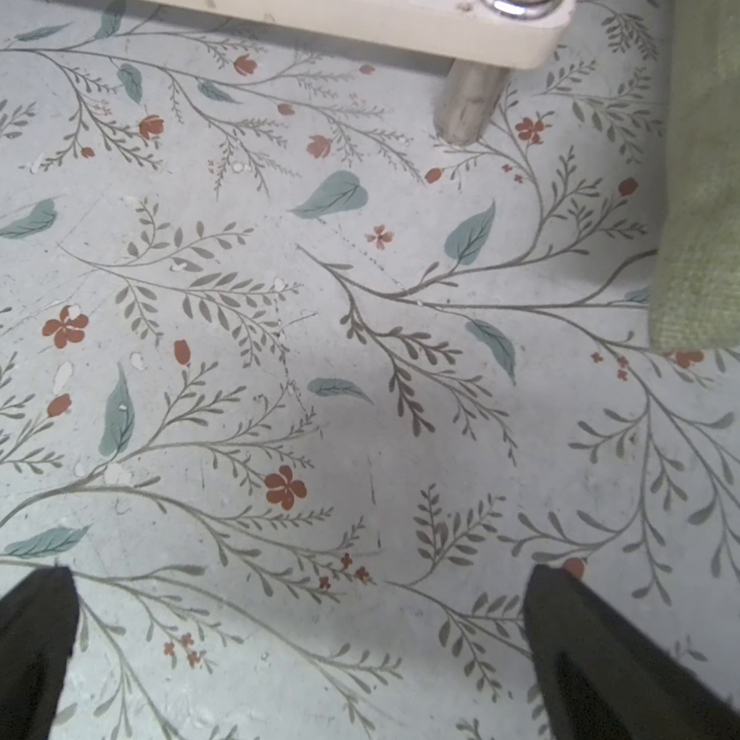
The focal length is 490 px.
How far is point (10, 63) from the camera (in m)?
0.240
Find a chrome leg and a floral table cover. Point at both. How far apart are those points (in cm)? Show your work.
Chrome leg: at (477, 81), depth ≈ 19.0 cm
Floral table cover: at (230, 347), depth ≈ 19.6 cm
Gap across the image ≈ 13.7 cm
Depth gap = 19.6 − 19.0 = 0.6 cm
Straight-line distance = √(gap across the image² + depth gap²) = √(13.7² + 0.6²) = 13.7 cm
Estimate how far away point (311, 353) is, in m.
0.194
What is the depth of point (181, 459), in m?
0.182
